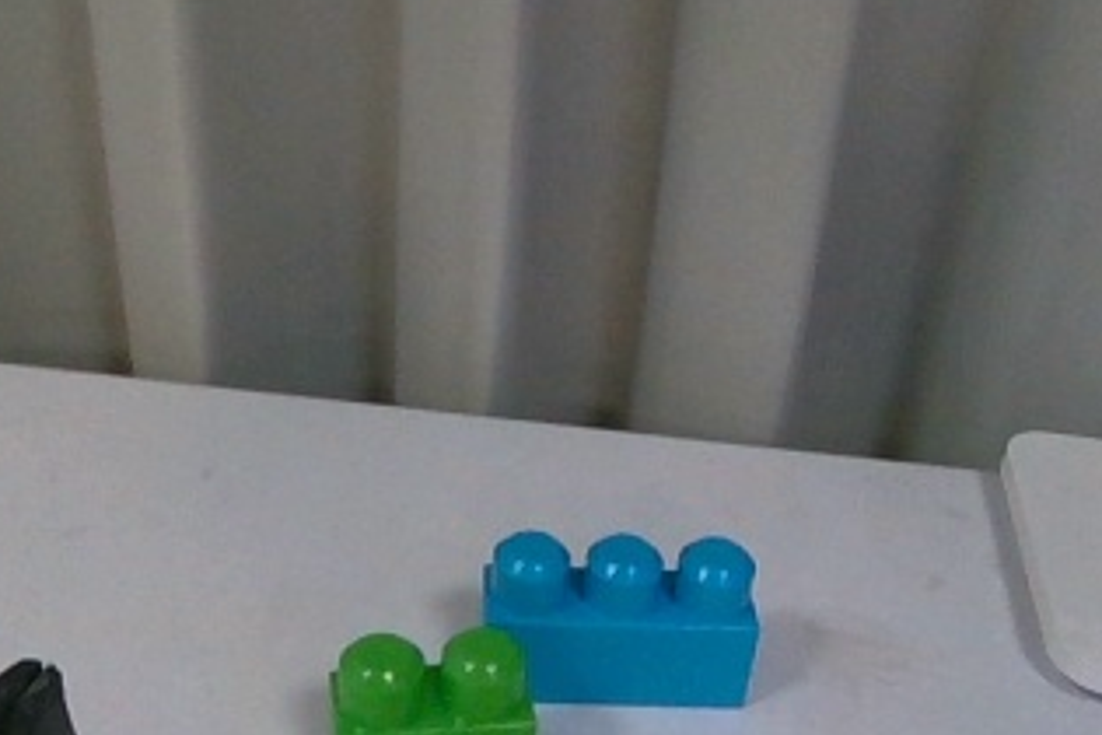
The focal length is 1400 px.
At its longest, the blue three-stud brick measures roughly 0.095 m.
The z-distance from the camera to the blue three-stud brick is 0.484 m.
